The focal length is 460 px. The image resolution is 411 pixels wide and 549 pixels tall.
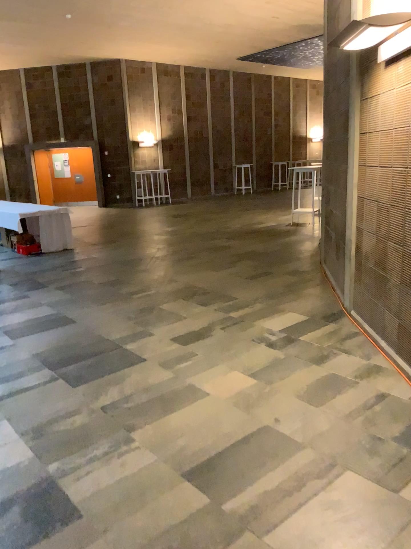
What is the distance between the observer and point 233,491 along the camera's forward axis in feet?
6.63

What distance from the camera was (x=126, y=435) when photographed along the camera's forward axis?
2.47 metres

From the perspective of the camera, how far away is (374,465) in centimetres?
215

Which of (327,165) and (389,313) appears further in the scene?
(327,165)

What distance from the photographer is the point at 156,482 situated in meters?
2.10

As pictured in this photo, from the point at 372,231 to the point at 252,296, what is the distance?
5.24 feet

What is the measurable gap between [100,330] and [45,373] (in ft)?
2.70

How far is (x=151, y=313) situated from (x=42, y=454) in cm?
214

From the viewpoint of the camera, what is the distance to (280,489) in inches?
79.4

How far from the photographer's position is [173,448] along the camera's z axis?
2346 millimetres

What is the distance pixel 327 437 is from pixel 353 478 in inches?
12.4

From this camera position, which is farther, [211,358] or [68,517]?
[211,358]

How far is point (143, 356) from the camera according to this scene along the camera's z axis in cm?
346

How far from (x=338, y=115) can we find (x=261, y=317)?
6.80 feet

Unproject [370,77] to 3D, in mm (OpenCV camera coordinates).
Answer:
(1248, -1438, 3443)

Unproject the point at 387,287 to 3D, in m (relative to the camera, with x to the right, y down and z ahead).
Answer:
(1.26, 0.13, 3.16)

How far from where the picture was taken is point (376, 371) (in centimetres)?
306

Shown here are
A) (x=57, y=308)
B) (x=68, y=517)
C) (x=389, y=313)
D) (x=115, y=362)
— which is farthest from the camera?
(x=57, y=308)

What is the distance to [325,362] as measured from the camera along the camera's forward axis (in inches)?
127

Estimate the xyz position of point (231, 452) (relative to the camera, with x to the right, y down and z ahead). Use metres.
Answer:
(0.13, 0.92, 2.29)

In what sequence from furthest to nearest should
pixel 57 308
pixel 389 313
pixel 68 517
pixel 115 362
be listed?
pixel 57 308
pixel 115 362
pixel 389 313
pixel 68 517

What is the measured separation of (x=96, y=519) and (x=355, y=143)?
344cm
